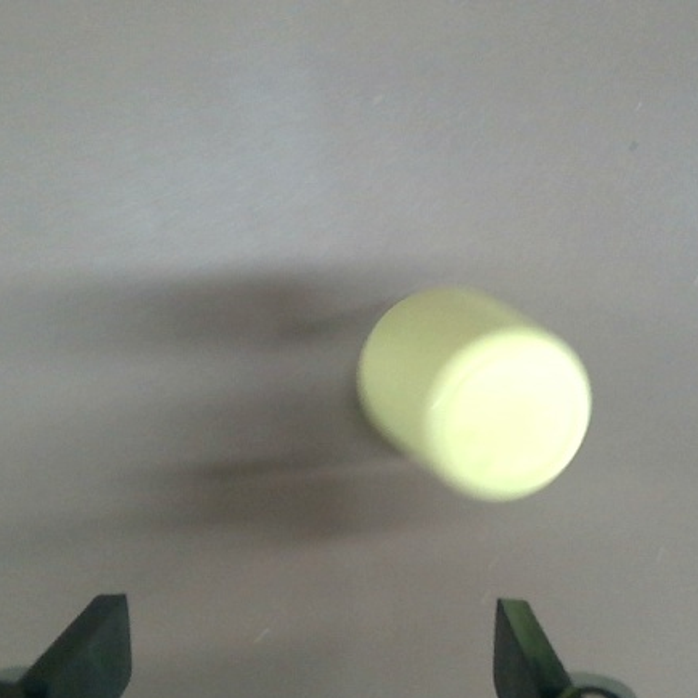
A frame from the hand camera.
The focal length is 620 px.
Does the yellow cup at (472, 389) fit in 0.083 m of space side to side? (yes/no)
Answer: Yes
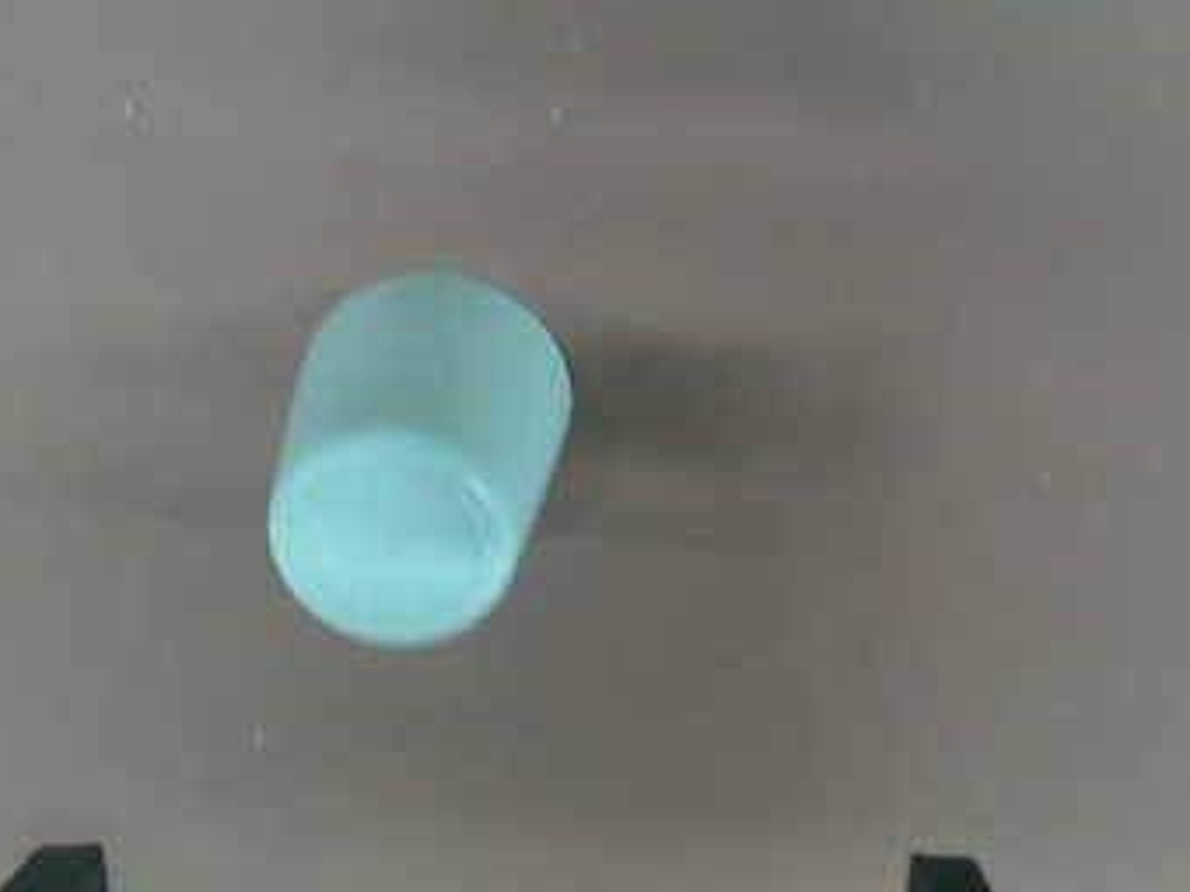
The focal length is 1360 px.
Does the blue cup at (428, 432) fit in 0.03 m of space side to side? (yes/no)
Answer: No
